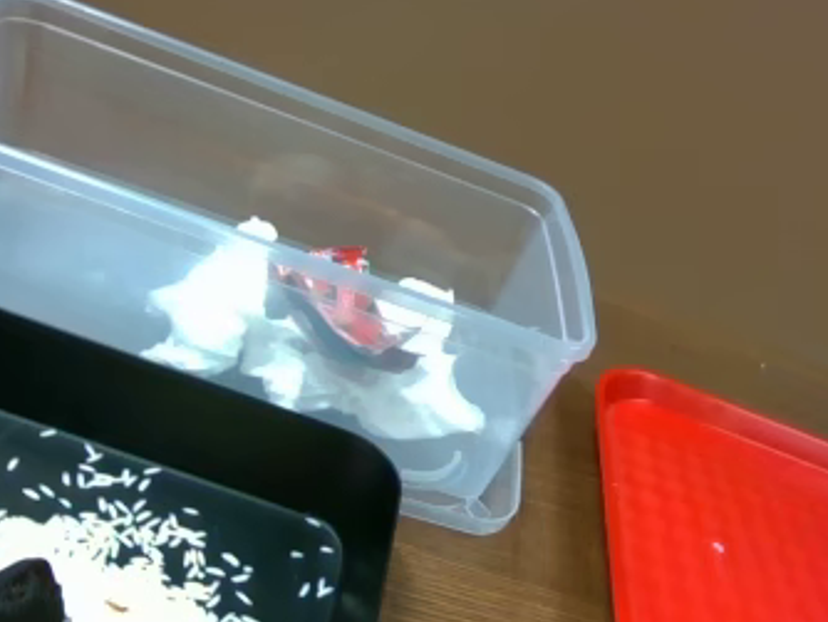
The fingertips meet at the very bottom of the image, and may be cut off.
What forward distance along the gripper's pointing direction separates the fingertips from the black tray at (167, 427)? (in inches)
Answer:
7.5
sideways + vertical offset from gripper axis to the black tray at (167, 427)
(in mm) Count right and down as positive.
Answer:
-115, 104
